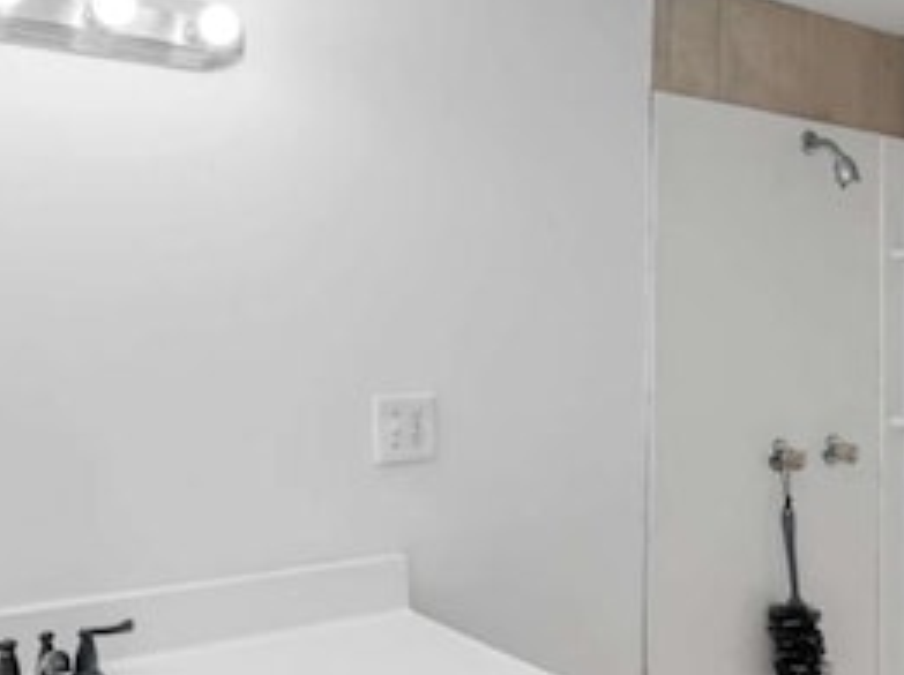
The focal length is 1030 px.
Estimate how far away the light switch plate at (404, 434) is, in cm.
185.3
